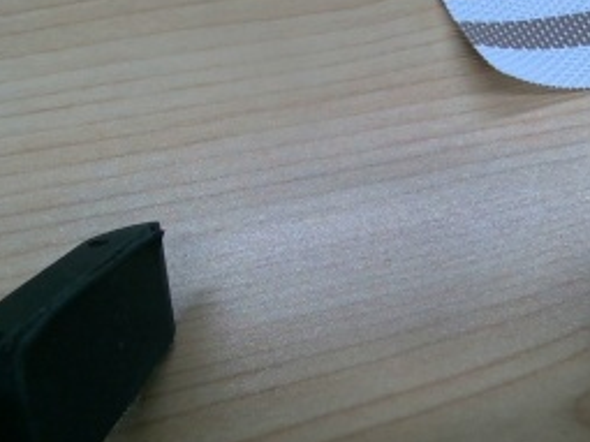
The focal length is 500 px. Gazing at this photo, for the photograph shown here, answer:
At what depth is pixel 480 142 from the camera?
112 mm

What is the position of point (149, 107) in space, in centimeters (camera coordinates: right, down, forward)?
(-3.5, -2.7, 12.7)

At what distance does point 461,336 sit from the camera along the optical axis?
94mm

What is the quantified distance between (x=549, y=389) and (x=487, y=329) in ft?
0.05

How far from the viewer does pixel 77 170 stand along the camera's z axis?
0.12 m

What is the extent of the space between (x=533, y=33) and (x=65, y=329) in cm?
12.2

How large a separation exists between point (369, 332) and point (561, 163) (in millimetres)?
59

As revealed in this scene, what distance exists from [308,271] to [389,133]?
0.126ft

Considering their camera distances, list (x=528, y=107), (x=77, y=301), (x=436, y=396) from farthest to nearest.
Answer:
(x=528, y=107) > (x=436, y=396) > (x=77, y=301)

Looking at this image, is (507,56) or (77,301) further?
(507,56)

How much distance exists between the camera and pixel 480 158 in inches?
4.34

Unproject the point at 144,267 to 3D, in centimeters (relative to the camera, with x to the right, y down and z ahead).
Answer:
(-2.3, 0.7, 8.1)

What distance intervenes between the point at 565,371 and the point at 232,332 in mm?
64

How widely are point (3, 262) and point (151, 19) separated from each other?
0.234 feet

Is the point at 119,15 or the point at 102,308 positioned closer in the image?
the point at 102,308

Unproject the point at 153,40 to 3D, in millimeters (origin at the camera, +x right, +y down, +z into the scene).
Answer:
(-36, -47, 136)

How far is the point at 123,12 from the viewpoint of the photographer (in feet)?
0.47

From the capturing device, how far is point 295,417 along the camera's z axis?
9.2 cm

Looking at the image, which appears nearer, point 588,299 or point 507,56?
point 588,299

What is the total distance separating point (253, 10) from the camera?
0.450 feet

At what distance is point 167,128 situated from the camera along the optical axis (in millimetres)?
123

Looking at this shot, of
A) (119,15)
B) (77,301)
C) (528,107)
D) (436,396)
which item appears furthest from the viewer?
(119,15)

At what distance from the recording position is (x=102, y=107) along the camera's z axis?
0.420 ft
